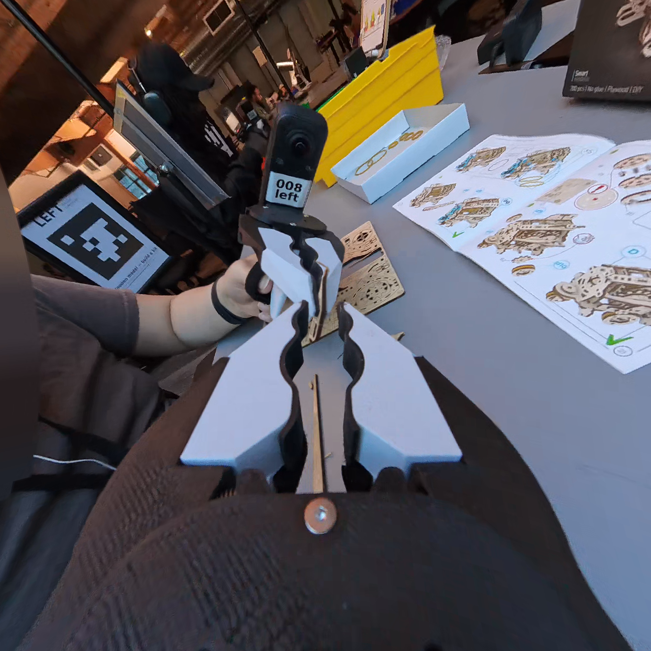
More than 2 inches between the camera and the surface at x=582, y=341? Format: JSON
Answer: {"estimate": true}
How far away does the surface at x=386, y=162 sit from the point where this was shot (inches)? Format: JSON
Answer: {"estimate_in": 18.9}
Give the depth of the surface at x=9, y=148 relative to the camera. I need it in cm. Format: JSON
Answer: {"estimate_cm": 400.3}
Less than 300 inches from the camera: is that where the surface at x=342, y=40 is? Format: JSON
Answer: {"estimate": true}
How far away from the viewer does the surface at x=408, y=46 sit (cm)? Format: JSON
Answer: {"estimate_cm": 53.8}
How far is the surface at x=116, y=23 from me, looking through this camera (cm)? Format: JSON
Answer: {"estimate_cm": 370.6}
